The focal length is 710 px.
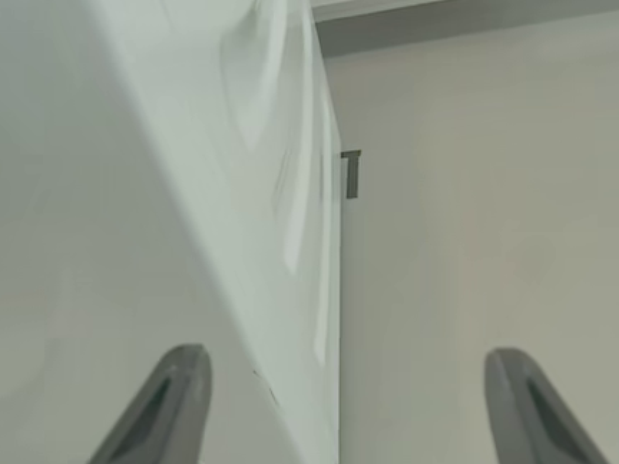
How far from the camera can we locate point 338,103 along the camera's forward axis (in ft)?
2.715

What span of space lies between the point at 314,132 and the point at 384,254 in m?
0.132

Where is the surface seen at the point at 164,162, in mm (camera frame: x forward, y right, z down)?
(244, -49, -23)

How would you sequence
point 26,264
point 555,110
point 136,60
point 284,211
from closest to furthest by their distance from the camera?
point 136,60 → point 26,264 → point 284,211 → point 555,110

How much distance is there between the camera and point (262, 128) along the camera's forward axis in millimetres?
391

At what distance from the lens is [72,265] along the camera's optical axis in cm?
26.8

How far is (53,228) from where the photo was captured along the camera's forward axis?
255 millimetres

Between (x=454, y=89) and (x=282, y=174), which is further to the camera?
(x=454, y=89)

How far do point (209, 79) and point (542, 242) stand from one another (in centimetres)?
38.9

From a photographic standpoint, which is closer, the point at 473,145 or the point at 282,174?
the point at 282,174

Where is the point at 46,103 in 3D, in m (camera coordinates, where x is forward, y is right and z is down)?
(0.220, -0.080, -0.039)

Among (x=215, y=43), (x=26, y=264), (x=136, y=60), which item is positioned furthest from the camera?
(x=215, y=43)

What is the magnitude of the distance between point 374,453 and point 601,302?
0.707 feet

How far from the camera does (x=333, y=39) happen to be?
0.941 m

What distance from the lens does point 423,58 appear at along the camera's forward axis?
865 mm

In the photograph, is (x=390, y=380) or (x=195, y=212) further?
(x=390, y=380)

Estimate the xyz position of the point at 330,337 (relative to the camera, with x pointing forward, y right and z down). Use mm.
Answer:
(515, 16, 78)

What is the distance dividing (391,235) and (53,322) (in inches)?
15.78

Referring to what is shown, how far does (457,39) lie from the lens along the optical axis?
2.888 ft

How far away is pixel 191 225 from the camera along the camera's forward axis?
26.2 cm

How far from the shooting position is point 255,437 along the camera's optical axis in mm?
357

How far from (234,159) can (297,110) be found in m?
0.188

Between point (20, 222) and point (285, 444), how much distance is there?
18.5cm
